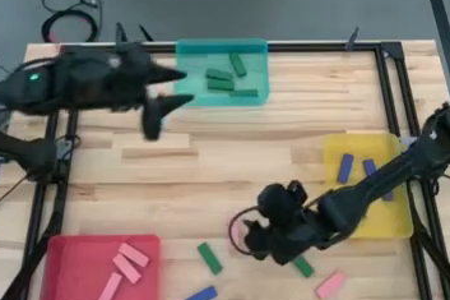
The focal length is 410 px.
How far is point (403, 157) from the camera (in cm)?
66.3
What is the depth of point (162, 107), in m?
0.670
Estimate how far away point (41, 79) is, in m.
0.639
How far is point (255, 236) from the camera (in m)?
0.801
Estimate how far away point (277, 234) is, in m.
0.718
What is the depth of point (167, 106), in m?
0.710
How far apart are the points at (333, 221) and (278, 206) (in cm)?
12.9
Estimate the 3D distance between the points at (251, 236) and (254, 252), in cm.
3.1
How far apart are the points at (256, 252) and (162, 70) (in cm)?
39.6
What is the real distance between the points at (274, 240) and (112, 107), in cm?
36.7
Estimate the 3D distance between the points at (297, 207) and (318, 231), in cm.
9.4
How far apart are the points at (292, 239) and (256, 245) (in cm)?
12.4
